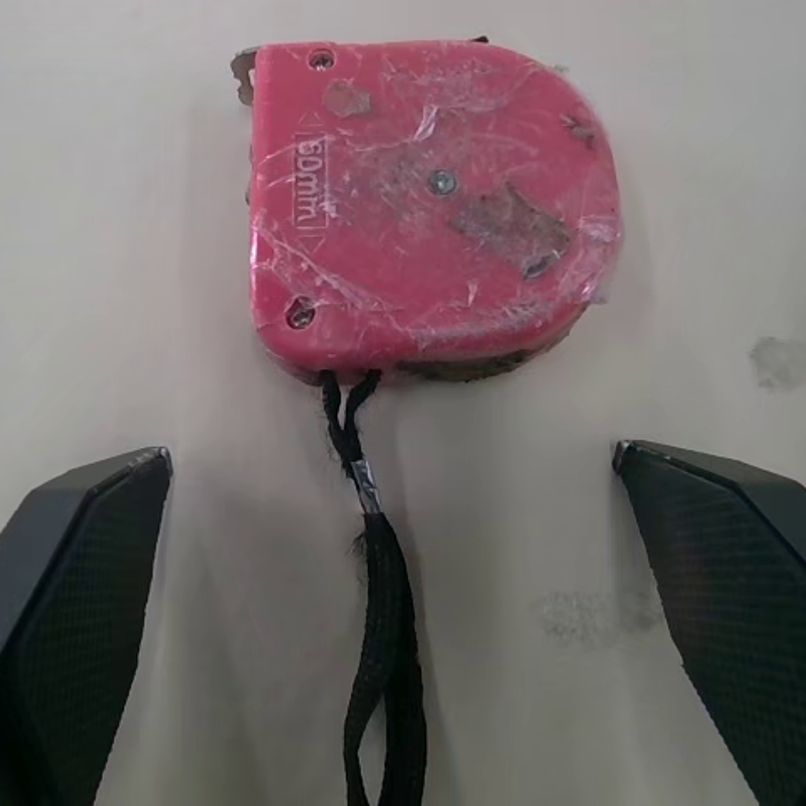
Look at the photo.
Prompt: For a two-finger grasp, how wide is the red tape measure at (429, 202)?
Response: 0.058 meters

Prompt: depth from camera for the red tape measure at (429, 202)
Response: 0.103 meters

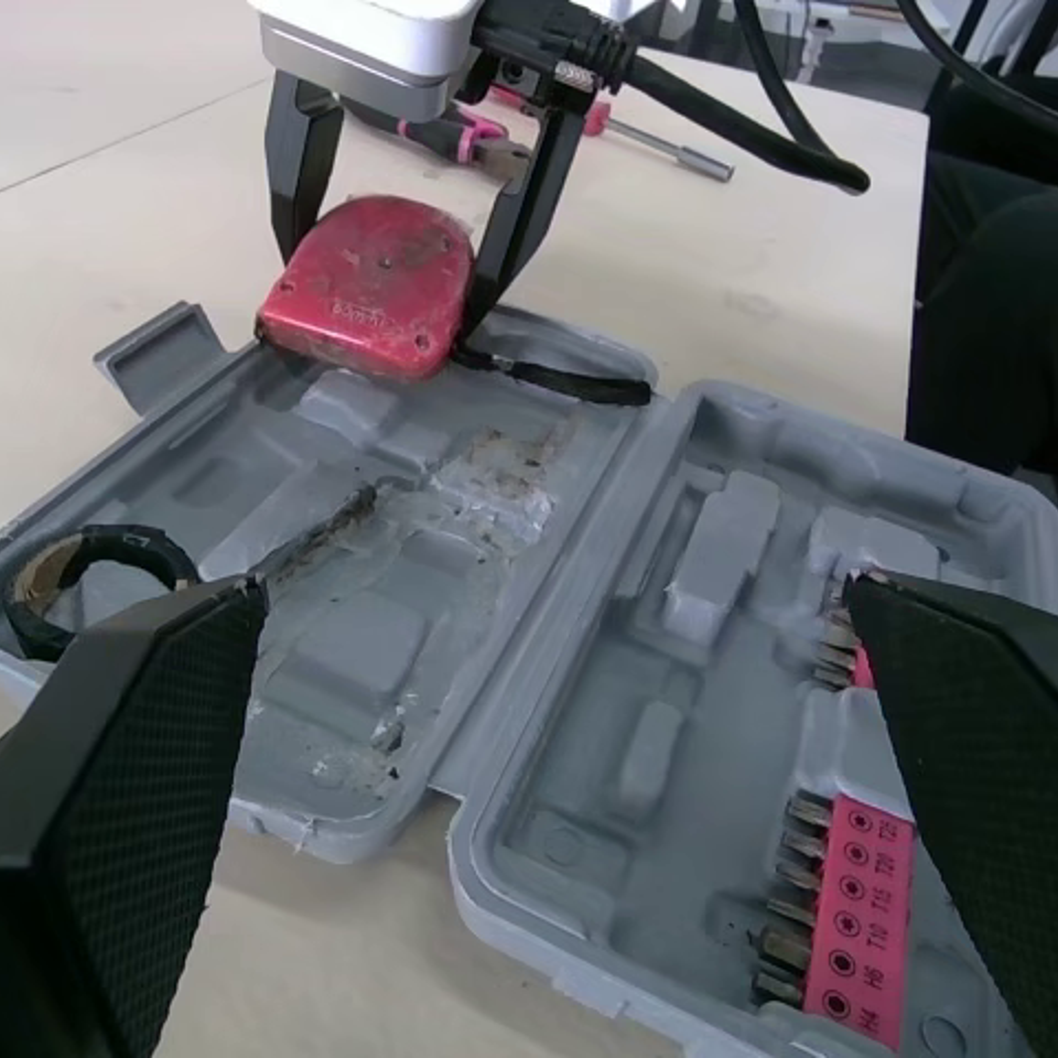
Prompt: depth from camera for the red tape measure at (369, 287)
Response: 0.264 meters

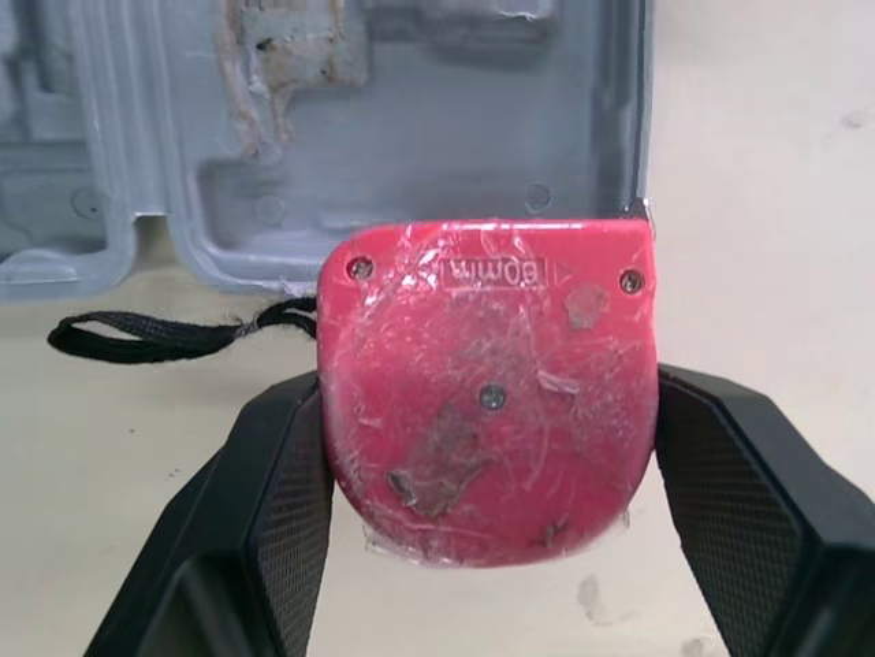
Prompt: depth from camera for the red tape measure at (484, 370)
Response: 0.087 meters

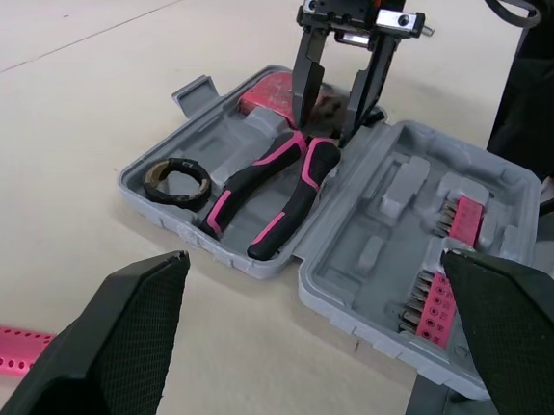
Prompt: depth from camera for the tape roll at (154, 184)
Response: 0.245 meters

